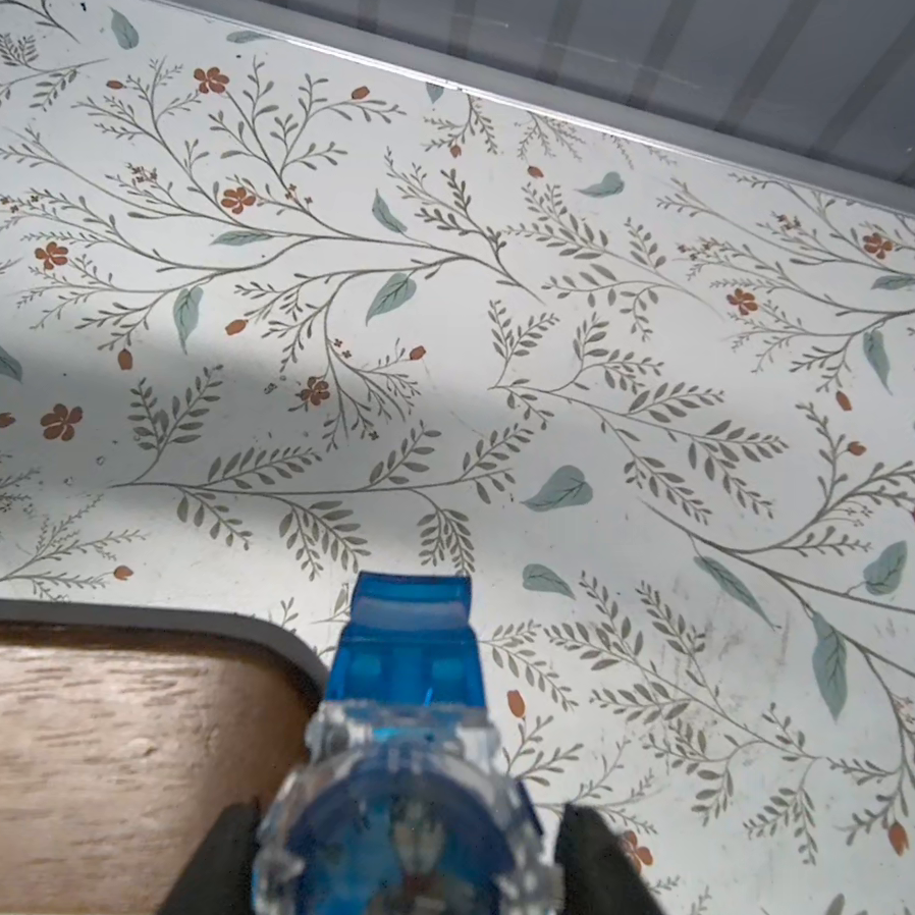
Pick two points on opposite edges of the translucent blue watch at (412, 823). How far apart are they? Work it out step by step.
True size ≈ 3.6 cm
Opposite edges: (267, 811), (542, 835)
Size in pixels = sqrt((542 - 267)^2 + (835 - 811)^2) = 276 px
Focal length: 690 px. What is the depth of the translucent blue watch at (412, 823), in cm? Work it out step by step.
Distance from the camera = focal length * true size / size in pixels = 690 * 3.6 / 276 = 9.0 cm
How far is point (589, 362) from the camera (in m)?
0.329
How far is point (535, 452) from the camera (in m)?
0.310
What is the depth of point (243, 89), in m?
0.365
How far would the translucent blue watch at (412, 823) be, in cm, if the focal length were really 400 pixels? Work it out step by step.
Distance from the camera = focal length * true size / size in pixels = 400 * 3.6 / 276 = 5.2 cm
